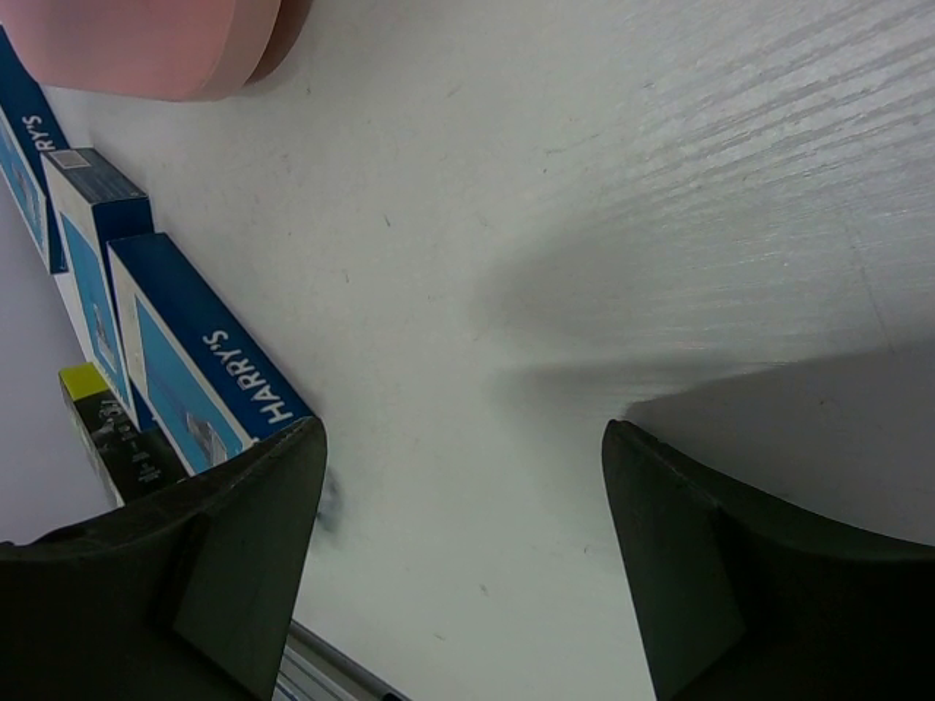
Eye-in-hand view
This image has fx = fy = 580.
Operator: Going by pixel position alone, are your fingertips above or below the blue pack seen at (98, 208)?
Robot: In the photo, the fingertips are below the blue pack seen at (98, 208).
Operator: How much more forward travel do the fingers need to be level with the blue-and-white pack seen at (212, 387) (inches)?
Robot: 3.4 inches forward.
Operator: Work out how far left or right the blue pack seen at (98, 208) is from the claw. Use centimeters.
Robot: From here, 22.4 centimeters to the left.
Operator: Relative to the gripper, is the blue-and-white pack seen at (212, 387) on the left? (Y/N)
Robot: Y
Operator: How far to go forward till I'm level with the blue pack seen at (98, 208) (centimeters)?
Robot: 21.3 centimeters more.
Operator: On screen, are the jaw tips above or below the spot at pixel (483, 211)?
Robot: In the camera image, the jaw tips are below the spot at pixel (483, 211).
